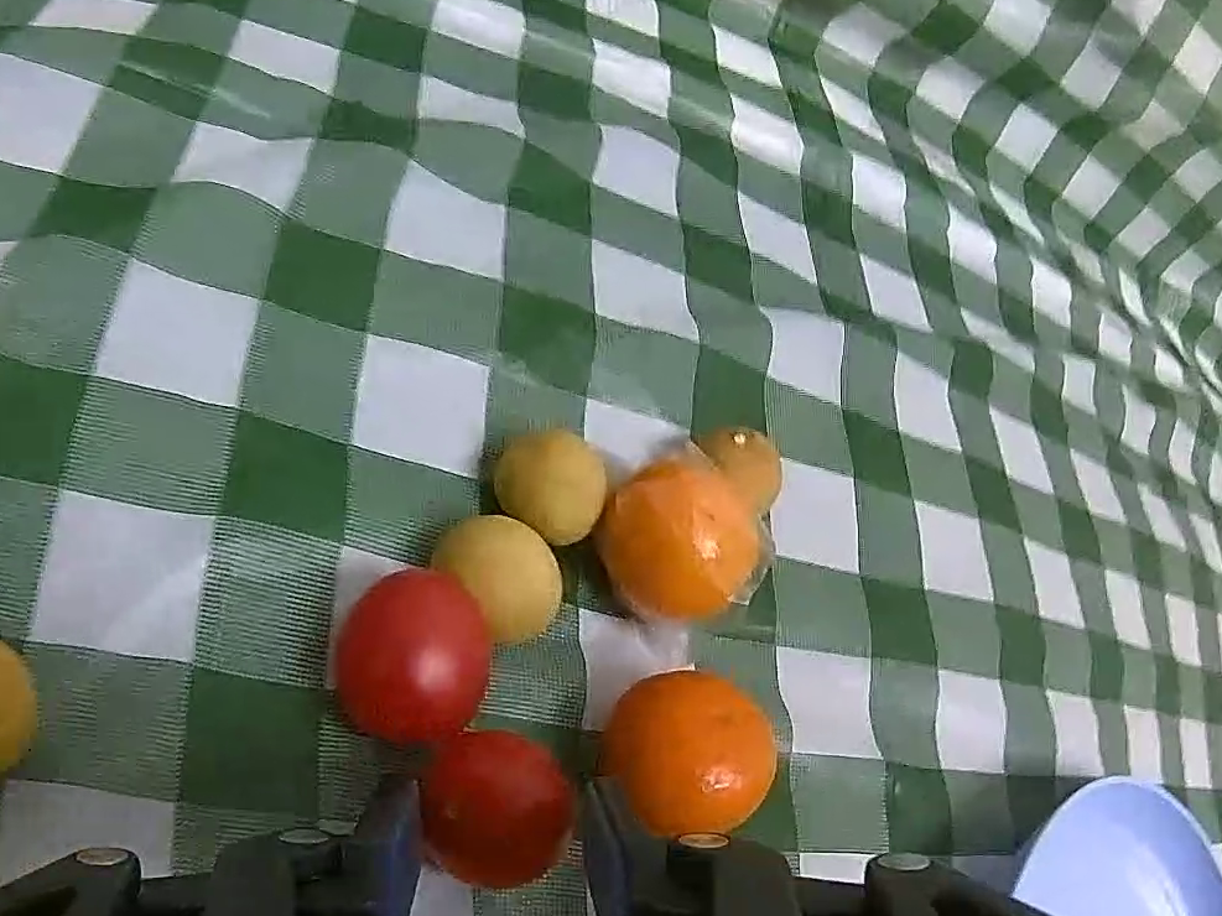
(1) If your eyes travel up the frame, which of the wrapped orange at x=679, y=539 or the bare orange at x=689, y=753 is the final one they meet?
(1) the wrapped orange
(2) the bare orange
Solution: (1) the wrapped orange
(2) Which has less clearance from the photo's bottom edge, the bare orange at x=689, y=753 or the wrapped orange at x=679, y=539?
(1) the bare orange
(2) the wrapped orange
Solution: (1) the bare orange
